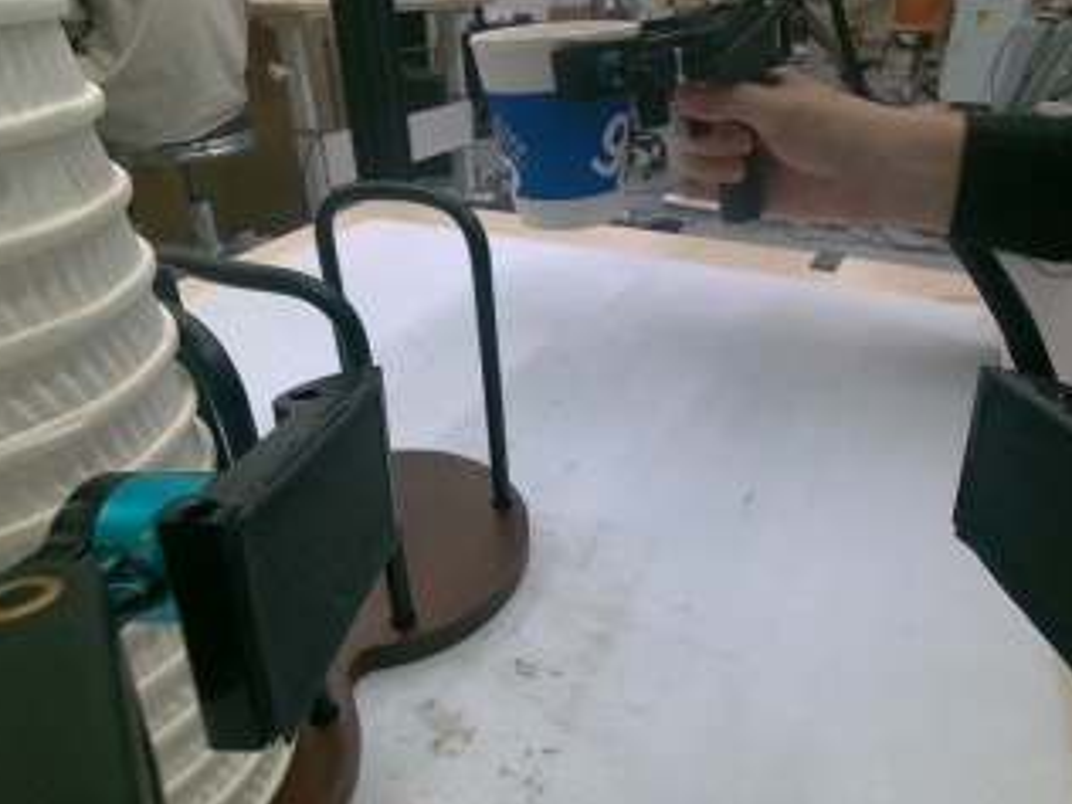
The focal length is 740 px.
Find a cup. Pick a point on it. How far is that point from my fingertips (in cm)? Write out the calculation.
Where the fingertips would meet: pixel (673, 448), depth: about 11.4 cm
Cup: pixel (564, 137), depth: about 34.9 cm
Forward = object depth - fingertip depth = 34.9 - 11.4 = 23.5 cm
Right of the fingertips: about -3.2 cm
Down from the fingertips: about -13.2 cm
Distance = sqrt(forward^2 + right^2 + down^2) = sqrt(23.5^2 + (-3.2)^2 + (-13.2)^2) = 27.1 cm
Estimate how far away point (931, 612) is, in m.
0.26
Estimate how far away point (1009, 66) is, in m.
2.55
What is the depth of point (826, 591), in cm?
26.8
